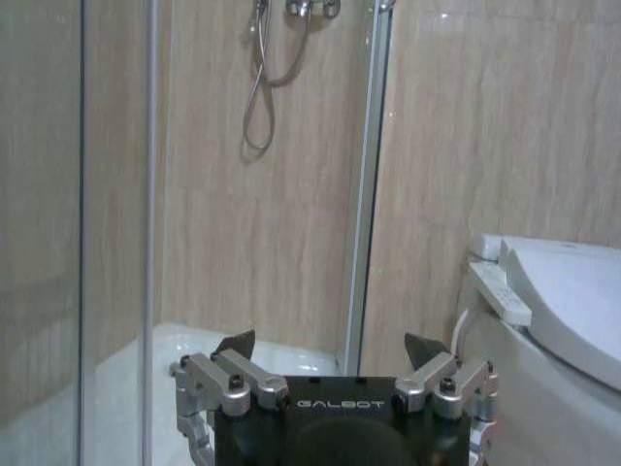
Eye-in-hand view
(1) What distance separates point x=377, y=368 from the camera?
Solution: 4.3 ft
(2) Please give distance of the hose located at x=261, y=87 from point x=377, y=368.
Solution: 3.2 ft
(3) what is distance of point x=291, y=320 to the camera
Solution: 4.4 ft
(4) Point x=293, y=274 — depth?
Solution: 4.3 ft
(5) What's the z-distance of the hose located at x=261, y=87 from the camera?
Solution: 4.2 ft
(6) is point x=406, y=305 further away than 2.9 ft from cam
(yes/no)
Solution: yes
